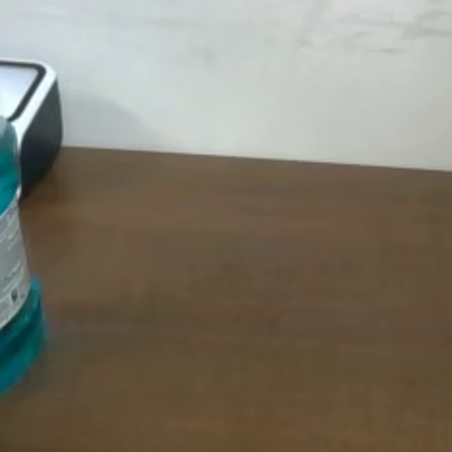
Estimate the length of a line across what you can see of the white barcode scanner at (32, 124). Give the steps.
Physical size ≈ 10.2 cm
Edge pixels: (17, 60), (45, 175)
Size in pixels = sqrt((45 - 17)^2 + (175 - 60)^2) = 118 px
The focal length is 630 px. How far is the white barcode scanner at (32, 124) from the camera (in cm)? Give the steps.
Depth = focal length * physical size / size in pixels = 630 * 10.2 / 118 = 54.5 cm
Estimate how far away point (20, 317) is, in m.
0.335
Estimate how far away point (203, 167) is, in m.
0.608
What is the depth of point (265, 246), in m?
0.486
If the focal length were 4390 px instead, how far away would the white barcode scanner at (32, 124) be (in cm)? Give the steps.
Depth = focal length * physical size / size in pixels = 4390 * 10.2 / 118 = 379.5 cm
